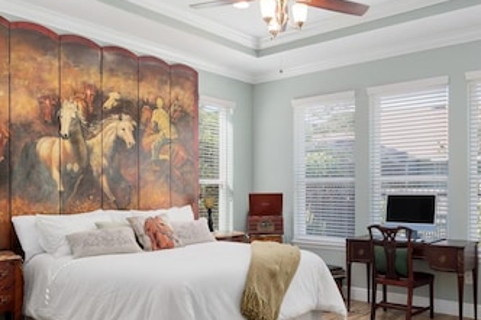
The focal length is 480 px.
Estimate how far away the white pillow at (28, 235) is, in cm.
392.0
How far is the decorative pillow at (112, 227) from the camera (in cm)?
416.4
